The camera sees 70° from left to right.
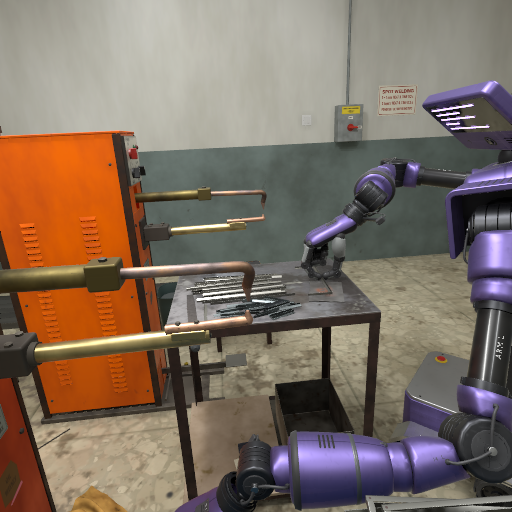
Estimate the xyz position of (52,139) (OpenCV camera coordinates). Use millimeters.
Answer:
(-747, -427, 1328)

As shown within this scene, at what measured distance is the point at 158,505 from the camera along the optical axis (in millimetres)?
1283

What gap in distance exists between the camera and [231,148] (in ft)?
10.44

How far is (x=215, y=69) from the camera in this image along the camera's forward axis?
297.9cm

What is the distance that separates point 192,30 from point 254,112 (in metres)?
0.78

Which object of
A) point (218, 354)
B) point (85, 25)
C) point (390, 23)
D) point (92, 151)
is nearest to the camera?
point (92, 151)

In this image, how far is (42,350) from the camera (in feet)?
2.28

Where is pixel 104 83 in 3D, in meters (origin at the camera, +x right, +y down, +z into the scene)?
(-1.224, -1.394, 2.926)

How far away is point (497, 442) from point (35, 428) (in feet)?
5.96

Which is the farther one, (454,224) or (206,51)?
(206,51)

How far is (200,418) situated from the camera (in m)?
1.58

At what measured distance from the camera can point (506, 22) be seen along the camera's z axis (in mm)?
3105

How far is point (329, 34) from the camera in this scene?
2.99 metres

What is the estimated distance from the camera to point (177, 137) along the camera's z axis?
10.198 feet

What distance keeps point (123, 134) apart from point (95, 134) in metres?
0.11

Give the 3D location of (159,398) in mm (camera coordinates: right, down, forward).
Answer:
(-456, 674, 1712)

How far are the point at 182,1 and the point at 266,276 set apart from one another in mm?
2602

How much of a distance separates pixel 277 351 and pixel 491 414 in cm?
150.7

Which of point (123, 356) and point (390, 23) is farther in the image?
point (390, 23)

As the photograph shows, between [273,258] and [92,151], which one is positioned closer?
[92,151]

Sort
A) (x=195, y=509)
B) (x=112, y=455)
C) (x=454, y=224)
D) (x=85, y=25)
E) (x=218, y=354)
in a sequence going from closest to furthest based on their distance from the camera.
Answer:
1. (x=195, y=509)
2. (x=454, y=224)
3. (x=112, y=455)
4. (x=218, y=354)
5. (x=85, y=25)

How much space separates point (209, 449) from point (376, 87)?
3080 mm

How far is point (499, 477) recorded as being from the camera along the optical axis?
2.250 feet
